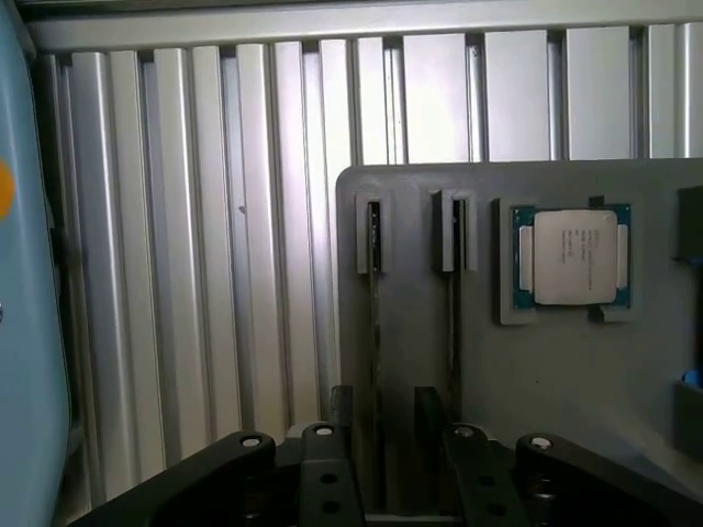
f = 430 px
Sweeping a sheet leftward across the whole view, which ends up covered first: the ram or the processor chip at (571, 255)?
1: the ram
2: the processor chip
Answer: 2
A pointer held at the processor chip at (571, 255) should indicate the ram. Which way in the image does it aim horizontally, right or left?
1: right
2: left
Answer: 2
